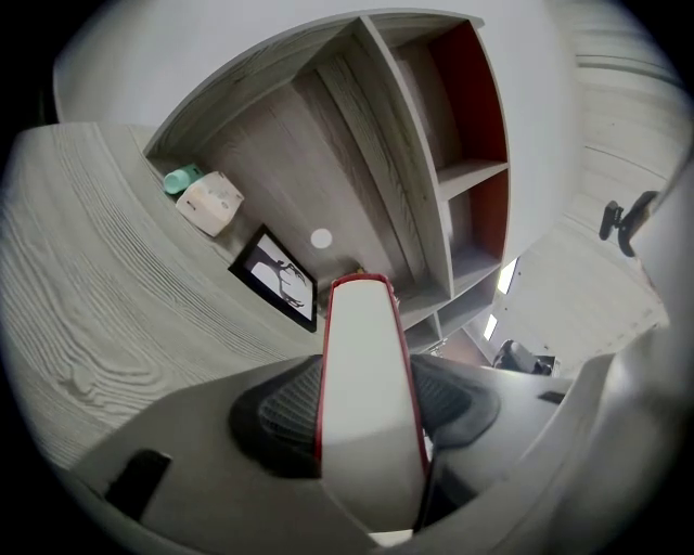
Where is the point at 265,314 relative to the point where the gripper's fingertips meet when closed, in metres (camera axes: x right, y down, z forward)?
(-0.135, 0.005, 0.104)

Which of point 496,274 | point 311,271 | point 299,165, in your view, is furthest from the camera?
point 496,274

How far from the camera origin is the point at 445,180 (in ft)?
0.869

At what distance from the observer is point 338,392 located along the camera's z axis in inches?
2.93

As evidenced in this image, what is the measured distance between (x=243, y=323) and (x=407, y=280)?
45.9 centimetres

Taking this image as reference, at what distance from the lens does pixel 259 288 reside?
22.7cm

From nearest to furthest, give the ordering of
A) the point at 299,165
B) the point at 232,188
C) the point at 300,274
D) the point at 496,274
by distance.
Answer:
the point at 232,188 < the point at 299,165 < the point at 300,274 < the point at 496,274

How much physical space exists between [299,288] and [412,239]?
1.023ft

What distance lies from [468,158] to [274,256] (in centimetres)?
49.6

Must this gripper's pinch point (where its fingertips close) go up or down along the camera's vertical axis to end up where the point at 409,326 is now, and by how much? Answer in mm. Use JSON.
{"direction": "down", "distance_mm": 96}

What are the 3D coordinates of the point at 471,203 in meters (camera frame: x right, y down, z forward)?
(0.352, -0.213, 0.406)

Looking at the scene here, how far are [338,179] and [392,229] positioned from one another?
0.576 ft

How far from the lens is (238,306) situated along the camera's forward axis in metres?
0.180

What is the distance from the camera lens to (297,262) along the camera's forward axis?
14.32 inches

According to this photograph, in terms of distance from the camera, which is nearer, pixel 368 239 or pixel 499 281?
pixel 368 239

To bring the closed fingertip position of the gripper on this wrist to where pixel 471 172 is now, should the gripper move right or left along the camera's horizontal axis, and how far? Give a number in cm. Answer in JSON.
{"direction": "right", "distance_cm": 21.5}

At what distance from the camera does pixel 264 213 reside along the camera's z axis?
0.295m

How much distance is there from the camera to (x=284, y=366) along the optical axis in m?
0.070

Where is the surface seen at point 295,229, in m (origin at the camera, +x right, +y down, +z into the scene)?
(-0.125, -0.097, 0.334)

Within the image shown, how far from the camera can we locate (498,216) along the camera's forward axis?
338mm

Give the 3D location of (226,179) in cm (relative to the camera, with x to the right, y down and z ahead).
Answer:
(-21.9, -16.3, 21.5)

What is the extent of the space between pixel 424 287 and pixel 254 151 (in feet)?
1.804

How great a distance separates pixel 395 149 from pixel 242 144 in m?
0.274

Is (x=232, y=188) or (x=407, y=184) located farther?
(x=407, y=184)

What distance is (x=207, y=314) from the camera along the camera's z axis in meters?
0.137

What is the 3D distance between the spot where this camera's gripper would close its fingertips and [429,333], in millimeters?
587
